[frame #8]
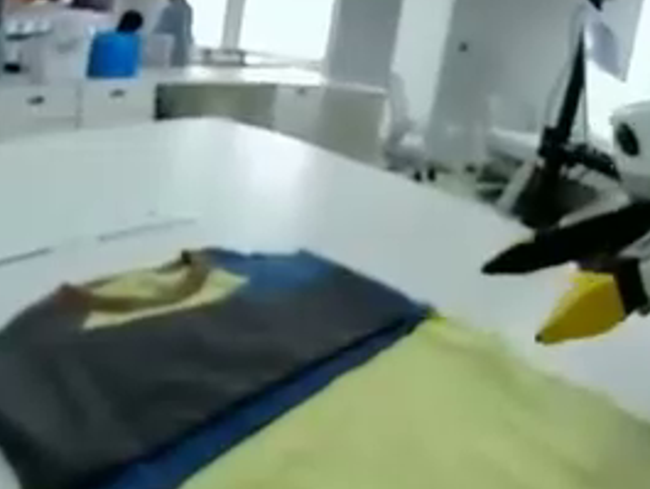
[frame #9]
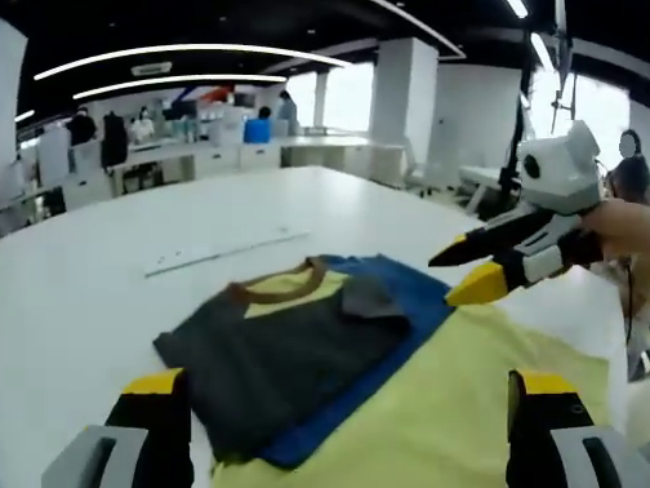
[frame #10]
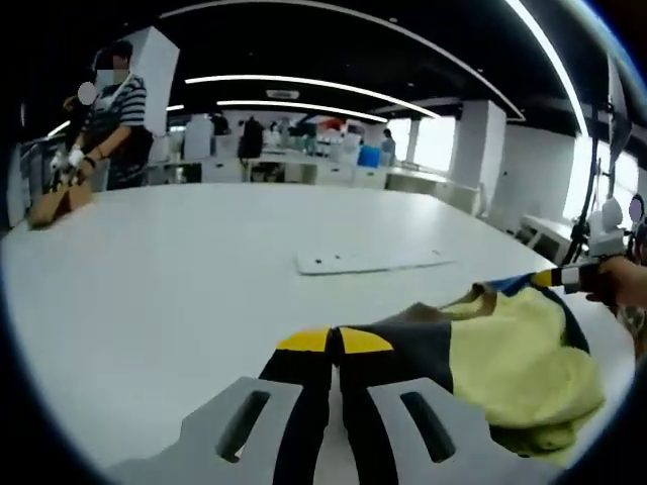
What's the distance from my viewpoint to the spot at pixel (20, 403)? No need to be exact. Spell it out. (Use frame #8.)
Twenty-five centimetres
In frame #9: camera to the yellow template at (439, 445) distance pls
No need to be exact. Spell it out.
Fifteen centimetres
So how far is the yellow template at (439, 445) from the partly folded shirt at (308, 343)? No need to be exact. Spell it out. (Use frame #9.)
Fifteen centimetres
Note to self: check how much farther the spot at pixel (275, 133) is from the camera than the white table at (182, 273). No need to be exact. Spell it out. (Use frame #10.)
Four hundred ninety-two centimetres
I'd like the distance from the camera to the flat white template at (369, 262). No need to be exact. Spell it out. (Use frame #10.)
Thirty-one centimetres
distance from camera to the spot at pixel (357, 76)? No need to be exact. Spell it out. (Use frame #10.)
Three hundred forty-three centimetres
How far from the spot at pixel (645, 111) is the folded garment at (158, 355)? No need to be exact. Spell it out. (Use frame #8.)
Thirty-four centimetres
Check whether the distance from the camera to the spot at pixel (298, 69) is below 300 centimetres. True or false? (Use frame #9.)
False
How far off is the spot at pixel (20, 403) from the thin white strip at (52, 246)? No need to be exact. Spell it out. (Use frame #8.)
Twenty-five centimetres
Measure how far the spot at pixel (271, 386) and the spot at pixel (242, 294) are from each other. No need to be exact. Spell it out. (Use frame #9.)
Thirteen centimetres
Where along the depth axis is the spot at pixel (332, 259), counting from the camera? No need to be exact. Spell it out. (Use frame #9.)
Forty centimetres
